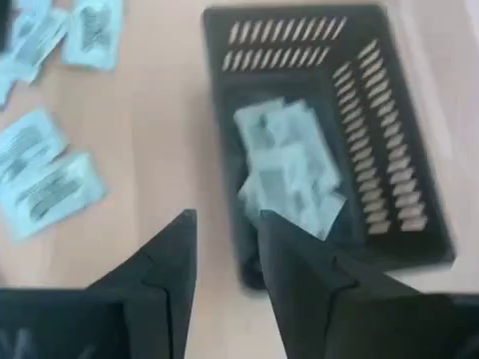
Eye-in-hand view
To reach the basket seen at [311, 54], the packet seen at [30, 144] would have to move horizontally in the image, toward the right.
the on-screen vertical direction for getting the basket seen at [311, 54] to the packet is down
